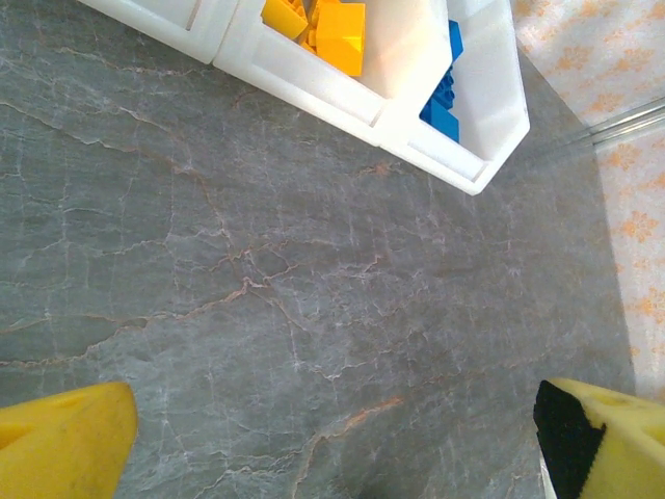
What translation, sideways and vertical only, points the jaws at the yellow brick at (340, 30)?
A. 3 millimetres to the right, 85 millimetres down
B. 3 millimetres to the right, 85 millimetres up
B

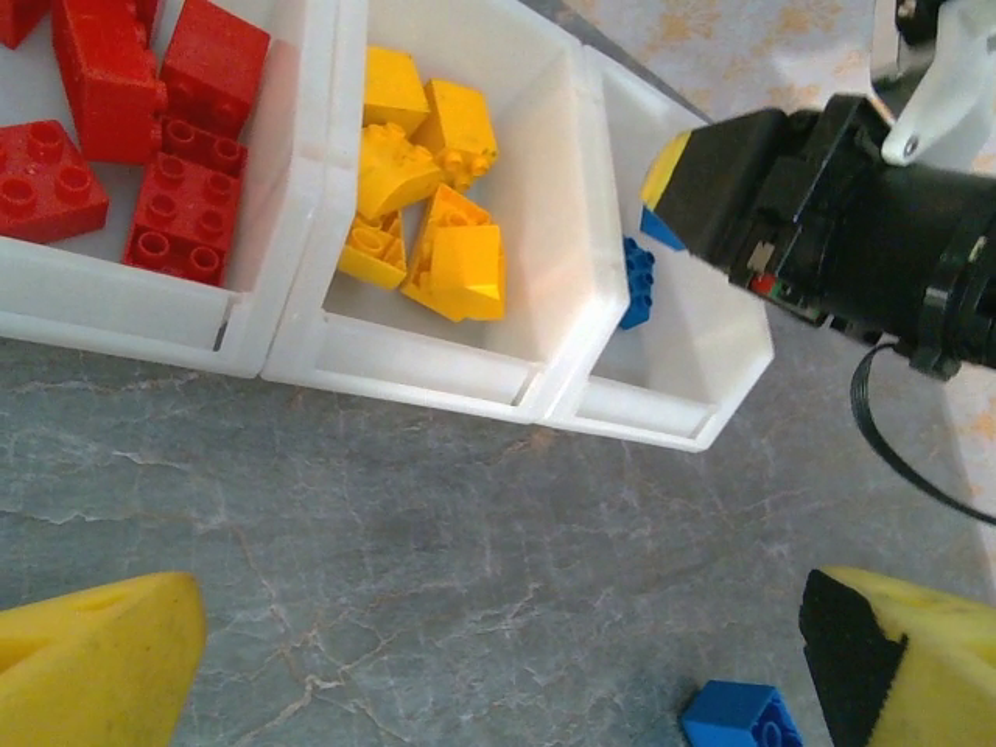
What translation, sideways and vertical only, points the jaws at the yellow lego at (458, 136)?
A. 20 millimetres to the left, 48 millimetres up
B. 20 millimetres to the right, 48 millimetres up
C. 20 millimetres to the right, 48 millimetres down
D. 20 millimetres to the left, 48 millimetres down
A

